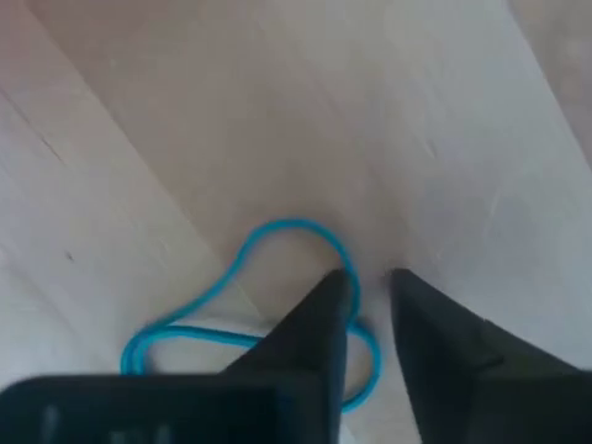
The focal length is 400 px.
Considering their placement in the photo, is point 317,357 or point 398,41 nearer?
point 317,357

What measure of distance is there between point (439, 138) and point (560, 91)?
0.096 feet

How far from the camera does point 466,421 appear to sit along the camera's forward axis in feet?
0.19

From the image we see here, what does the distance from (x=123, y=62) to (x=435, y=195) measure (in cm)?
7.7

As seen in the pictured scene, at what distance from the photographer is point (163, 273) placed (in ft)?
0.34

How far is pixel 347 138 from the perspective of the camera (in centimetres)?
9.2

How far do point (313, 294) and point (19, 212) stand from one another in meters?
0.07

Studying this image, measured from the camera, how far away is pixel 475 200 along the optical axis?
94mm

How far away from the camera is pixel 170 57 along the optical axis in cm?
8.9

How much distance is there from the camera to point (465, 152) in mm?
91

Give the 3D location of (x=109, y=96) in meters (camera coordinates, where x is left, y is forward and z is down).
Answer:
(0.042, 0.092, -0.028)

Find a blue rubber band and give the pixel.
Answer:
(283, 231)

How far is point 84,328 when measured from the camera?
10.8 cm

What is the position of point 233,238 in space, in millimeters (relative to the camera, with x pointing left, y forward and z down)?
(15, 99, 4)

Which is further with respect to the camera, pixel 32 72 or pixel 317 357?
pixel 32 72

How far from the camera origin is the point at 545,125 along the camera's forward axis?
0.290 ft

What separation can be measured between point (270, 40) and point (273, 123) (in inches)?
0.70
